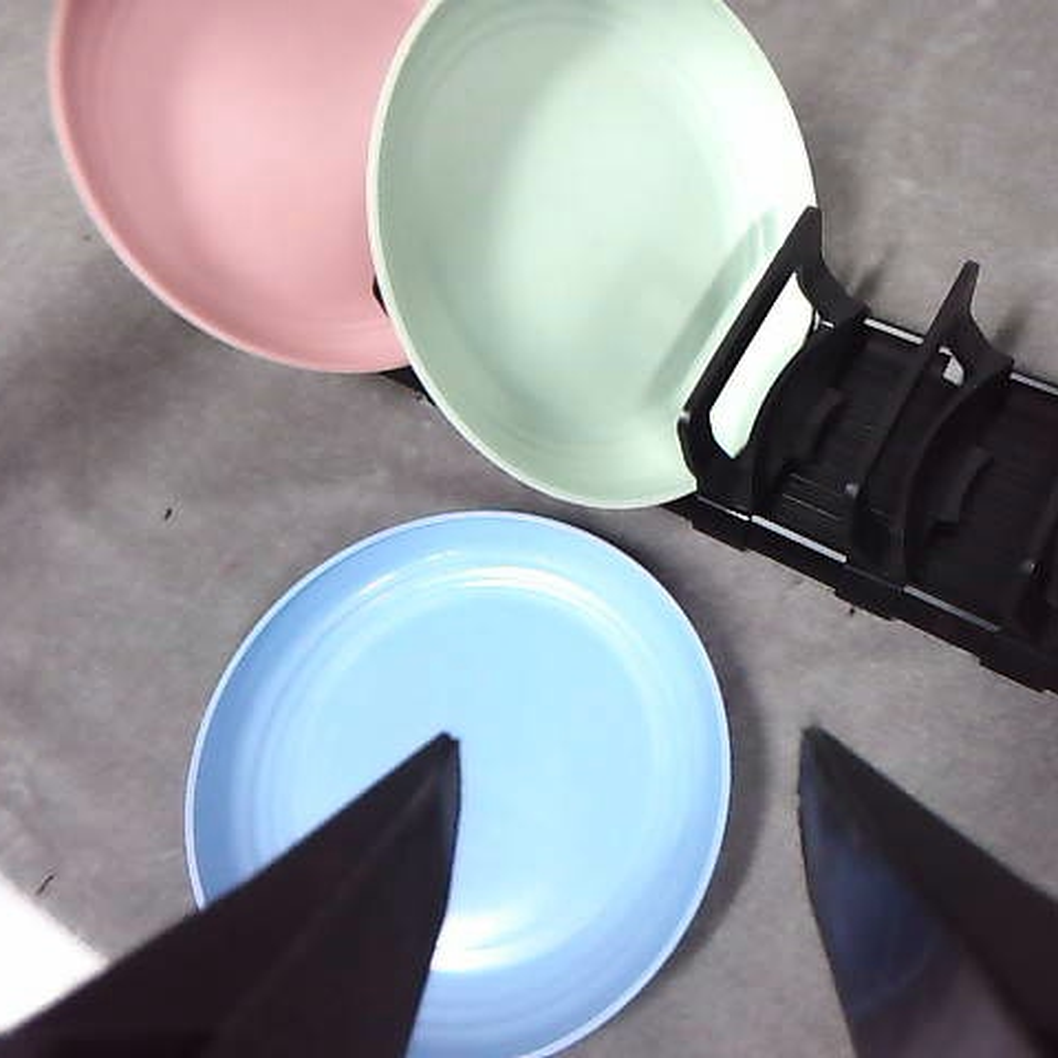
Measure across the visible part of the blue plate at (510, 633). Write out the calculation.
Actual span: about 19.2 cm
Opposite edges: (260, 622), (687, 923)
Apparent span = sqrt((687 - 260)^2 + (923 - 622)^2) = 522 px
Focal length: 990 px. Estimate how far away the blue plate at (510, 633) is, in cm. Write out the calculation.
Distance = focal length * actual span / apparent span = 990 * 19.2 / 522 = 36.4 cm
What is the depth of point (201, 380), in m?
0.48
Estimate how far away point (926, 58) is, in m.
0.50
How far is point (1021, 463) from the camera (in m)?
0.40
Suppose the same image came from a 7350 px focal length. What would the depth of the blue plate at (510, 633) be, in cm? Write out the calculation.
Distance = focal length * actual span / apparent span = 7350 * 19.2 / 522 = 270.3 cm
